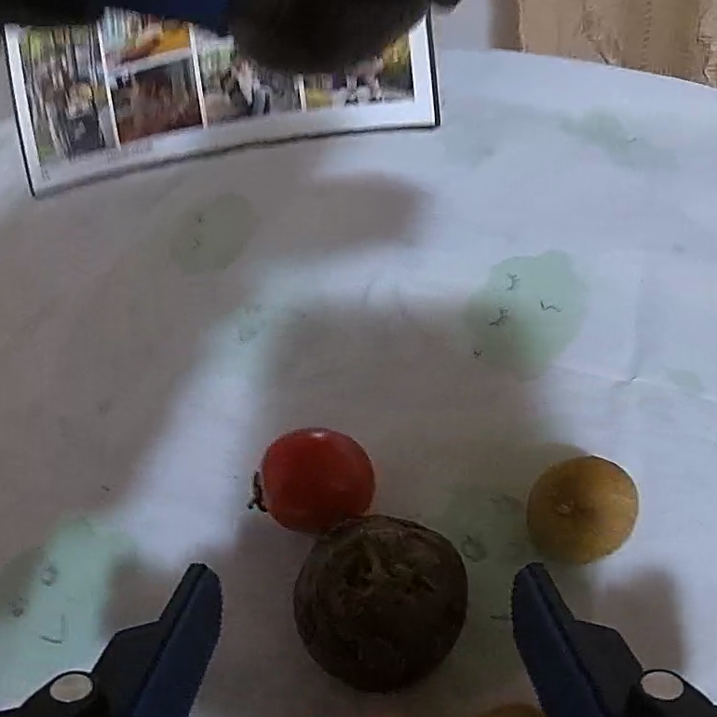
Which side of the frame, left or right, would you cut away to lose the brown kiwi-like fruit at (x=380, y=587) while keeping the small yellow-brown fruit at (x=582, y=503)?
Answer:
left
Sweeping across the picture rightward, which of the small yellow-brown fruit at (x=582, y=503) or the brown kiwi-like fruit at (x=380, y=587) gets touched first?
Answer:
the brown kiwi-like fruit
